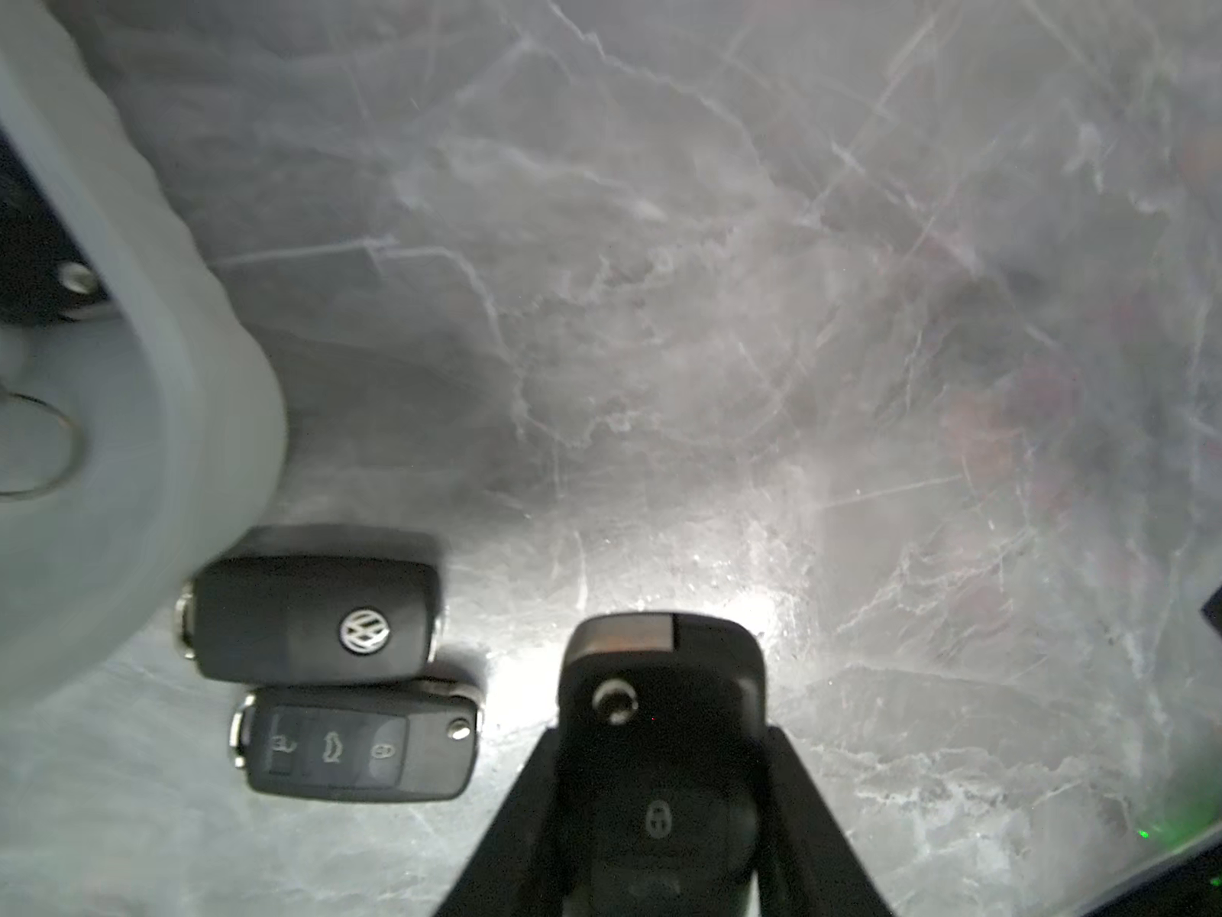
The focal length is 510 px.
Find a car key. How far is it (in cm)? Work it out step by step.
Location: (319, 743)
Endpoints: (353, 688), (357, 801)
Apparent size = sqrt((357 - 353)^2 + (801 - 688)^2) = 113 px
True size: about 3.1 cm
Distance from the camera = focal length * true size / apparent size = 510 * 3.1 / 113 = 14.0 cm
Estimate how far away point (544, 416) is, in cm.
16.9
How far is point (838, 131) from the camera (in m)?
0.186
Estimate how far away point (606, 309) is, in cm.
17.1
